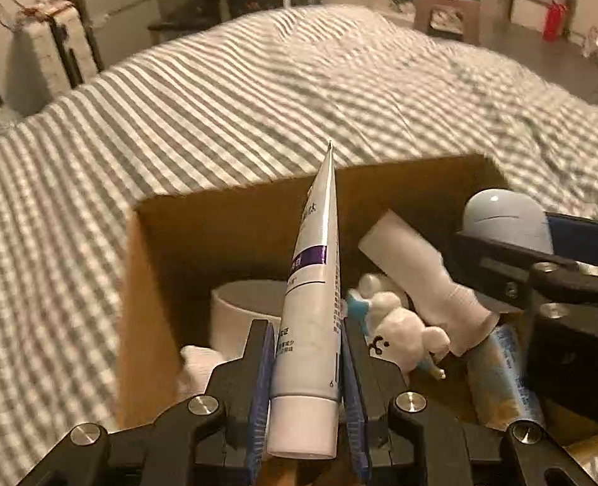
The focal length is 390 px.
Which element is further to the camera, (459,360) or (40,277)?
(40,277)

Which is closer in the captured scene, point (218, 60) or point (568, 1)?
point (218, 60)

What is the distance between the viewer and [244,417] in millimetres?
78

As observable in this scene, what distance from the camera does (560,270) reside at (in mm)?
86

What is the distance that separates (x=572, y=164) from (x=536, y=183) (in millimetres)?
103

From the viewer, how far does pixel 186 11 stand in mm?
1574

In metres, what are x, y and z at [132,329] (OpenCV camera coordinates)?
(-0.075, 0.040, 0.162)

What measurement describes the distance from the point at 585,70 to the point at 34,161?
3.097 metres

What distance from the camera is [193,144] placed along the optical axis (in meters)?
0.386

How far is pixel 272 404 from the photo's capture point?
0.098 meters

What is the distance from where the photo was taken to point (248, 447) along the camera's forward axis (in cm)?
7.2

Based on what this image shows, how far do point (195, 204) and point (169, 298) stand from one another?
0.203 ft

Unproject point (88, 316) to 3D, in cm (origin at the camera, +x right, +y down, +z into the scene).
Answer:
(-16.6, 5.9, 27.1)

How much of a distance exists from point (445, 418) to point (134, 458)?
65 mm

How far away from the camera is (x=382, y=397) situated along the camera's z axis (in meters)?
0.084

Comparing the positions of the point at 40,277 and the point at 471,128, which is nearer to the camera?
the point at 40,277

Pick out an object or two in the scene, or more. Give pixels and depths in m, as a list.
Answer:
- tube (312, 306): 0.113 m
- cardboard box (205, 236): 0.217 m
- checked bedcover (3, 280): 0.301 m

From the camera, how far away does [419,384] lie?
0.223 metres
